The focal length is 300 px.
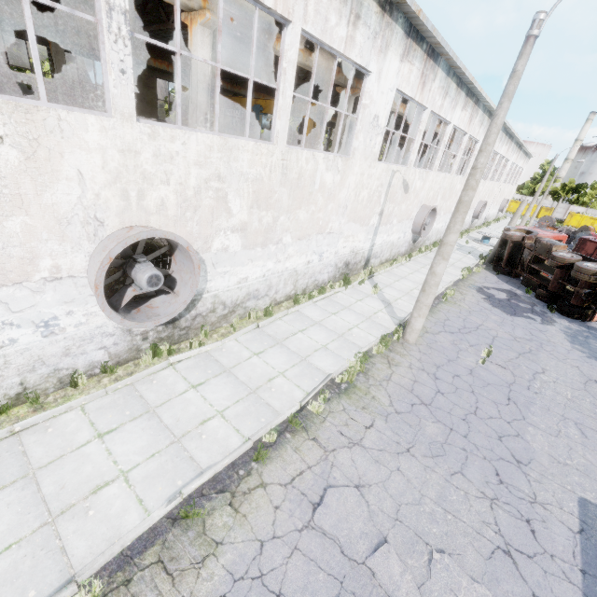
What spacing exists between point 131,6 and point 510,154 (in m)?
38.5

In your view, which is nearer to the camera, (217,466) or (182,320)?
(217,466)

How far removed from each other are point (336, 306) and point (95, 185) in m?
8.81

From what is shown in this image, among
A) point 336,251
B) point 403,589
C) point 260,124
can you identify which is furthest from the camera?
point 260,124

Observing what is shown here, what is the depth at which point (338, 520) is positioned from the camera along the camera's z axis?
5059mm

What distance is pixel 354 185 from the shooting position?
1198 centimetres

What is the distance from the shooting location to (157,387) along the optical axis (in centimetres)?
696

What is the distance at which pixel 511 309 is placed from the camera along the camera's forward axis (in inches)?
591

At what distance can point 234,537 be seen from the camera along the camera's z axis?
4633mm

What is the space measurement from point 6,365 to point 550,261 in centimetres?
2195

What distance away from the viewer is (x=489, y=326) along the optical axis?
1286 cm

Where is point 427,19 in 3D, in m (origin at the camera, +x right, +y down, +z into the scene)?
(4.48, -9.70, 10.36)

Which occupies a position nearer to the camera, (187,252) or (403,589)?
(403,589)

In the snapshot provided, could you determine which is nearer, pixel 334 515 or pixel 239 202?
pixel 334 515

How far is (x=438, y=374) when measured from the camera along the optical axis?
9.21 metres

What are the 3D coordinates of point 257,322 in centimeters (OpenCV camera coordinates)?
(-138, 81, 1012)

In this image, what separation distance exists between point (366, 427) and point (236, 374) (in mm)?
3447

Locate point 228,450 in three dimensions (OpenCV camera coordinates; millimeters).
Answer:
(-1390, 2991, 5891)

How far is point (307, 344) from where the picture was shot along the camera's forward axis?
945 cm

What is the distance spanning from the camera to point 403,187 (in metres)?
15.7

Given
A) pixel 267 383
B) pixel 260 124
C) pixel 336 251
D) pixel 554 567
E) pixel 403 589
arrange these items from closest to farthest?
pixel 403 589
pixel 554 567
pixel 267 383
pixel 336 251
pixel 260 124

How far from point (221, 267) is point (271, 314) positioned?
2.76 meters

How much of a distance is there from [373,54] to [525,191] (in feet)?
258
